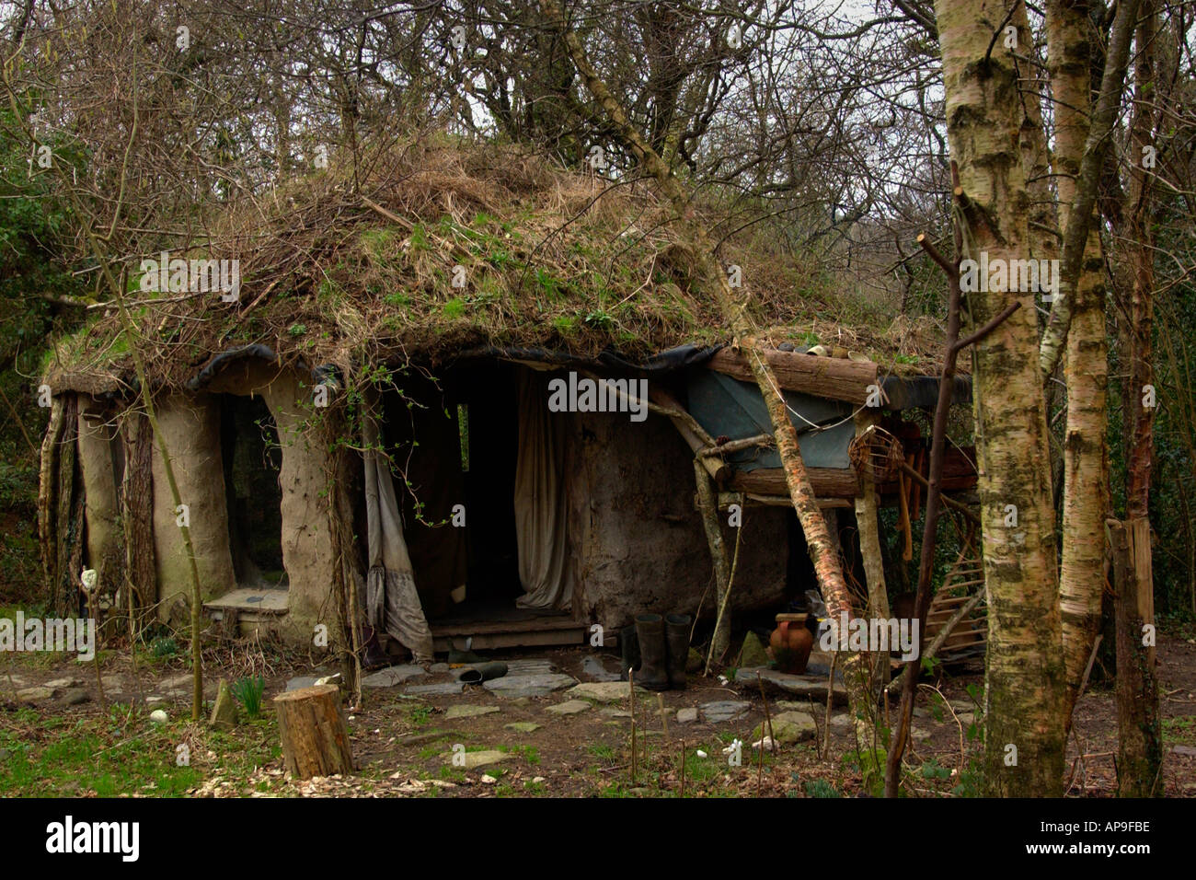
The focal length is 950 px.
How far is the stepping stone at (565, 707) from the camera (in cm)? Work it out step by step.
Opposite edges: (551, 712), (589, 702)
True span ≈ 32.5 cm
Span in pixels = √((589 - 551)² + (712 - 702)²) = 39 px
Distance from the camera = focal length · true span / span in pixels = 950 · 32.5 / 39 = 791.7 cm
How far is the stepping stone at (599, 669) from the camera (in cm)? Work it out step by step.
Opposite edges: (586, 656), (614, 681)
True span ≈ 35.7 cm
Span in pixels = √((614 - 586)² + (681 - 656)²) = 38 px
Distance from the camera = focal length · true span / span in pixels = 950 · 35.7 / 38 = 892.5 cm
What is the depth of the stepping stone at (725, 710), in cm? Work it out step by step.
Opposite edges: (700, 713), (750, 708)
True span ≈ 40.3 cm
Span in pixels = √((750 - 700)² + (713 - 708)²) = 50 px
Distance from the camera = focal length · true span / span in pixels = 950 · 40.3 / 50 = 765.7 cm
